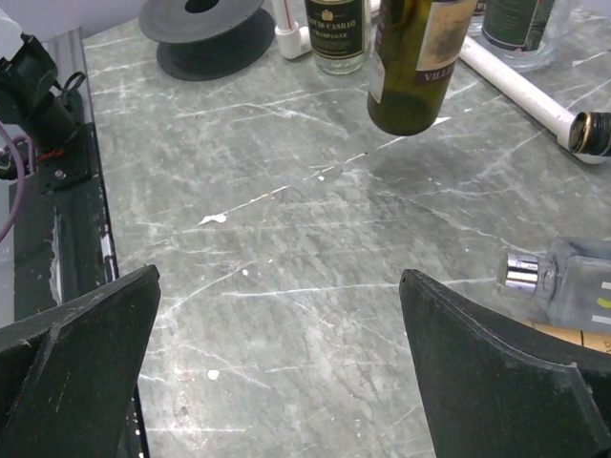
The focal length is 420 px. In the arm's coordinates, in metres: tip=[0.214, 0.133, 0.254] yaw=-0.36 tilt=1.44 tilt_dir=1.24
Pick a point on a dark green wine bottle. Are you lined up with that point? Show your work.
Dark green wine bottle: pixel (424, 24)
Going straight down, the gripper lands at: (334, 402)
Error right in the image: about 0.096 m
Error up in the image: about 0.234 m
Image right, in the arm's axes = (cos(yaw), sin(yaw)) = (cos(-0.36), sin(-0.36)) = (0.936, -0.352)
Image up, in the arm's axes = (-sin(yaw), cos(yaw)) = (0.352, 0.936)
Move = error right * image right + error up * image up = 0.096 * (0.936, -0.352) + 0.234 * (0.352, 0.936) = (0.172, 0.185) m
Target = tip + move = (0.214, 0.133) + (0.172, 0.185) = (0.386, 0.318) m
Distance to move = sqrt(0.172^2 + 0.185^2) = 0.253 m
Lined up (within 0.02 m)? 0.253 >= 0.02, so no
